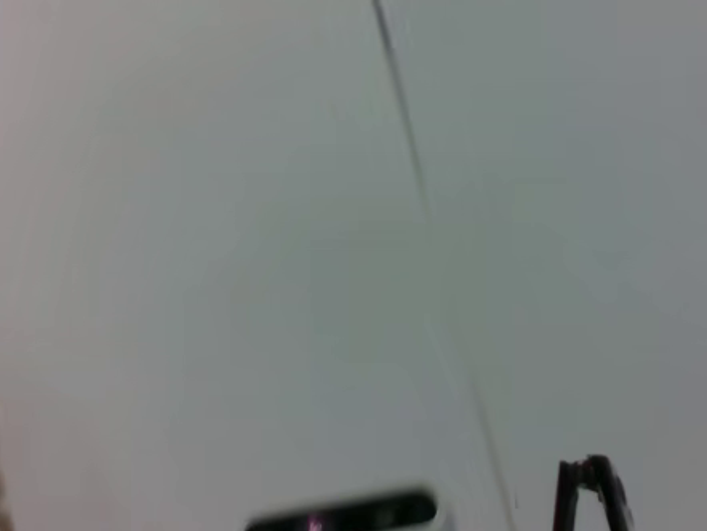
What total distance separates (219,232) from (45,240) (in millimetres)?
148

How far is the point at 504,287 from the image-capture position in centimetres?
81.1

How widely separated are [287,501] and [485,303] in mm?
232

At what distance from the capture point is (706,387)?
2.573 feet

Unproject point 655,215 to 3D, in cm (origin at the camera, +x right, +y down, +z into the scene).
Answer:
(25.5, -4.3, 80.7)

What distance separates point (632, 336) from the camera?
2.611 feet

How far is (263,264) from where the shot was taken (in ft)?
2.73

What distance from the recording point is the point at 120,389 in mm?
829

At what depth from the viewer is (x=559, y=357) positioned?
799mm

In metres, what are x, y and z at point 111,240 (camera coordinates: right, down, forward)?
(-0.206, -0.021, 0.848)

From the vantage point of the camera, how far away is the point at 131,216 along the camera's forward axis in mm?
850

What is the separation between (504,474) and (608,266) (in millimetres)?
195

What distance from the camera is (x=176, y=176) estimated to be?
85.1 cm

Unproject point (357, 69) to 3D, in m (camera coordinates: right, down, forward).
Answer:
(0.004, -0.170, 0.848)

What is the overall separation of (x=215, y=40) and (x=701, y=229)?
0.45 meters

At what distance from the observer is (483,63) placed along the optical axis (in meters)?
0.84

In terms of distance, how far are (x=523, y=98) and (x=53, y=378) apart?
464 millimetres

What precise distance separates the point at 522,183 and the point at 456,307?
12.1 cm
